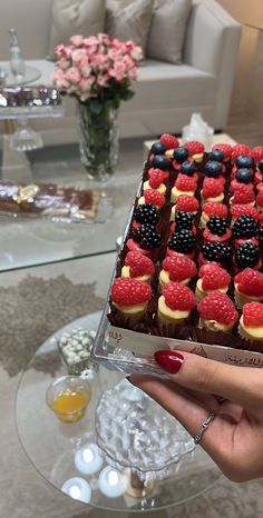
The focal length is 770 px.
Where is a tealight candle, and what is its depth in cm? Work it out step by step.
Location: (88, 459)
Edges: (86, 474), (90, 442)
Size in pixels = √((90 - 86)² + (474 - 442)²) = 32 px
Actual size ≈ 3.4 cm
Distance from the camera = focal length · actual size / size in pixels = 770 · 3.4 / 32 = 81.8 cm
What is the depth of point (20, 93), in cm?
102.3
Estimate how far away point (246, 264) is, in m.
0.663
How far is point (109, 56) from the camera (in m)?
0.994
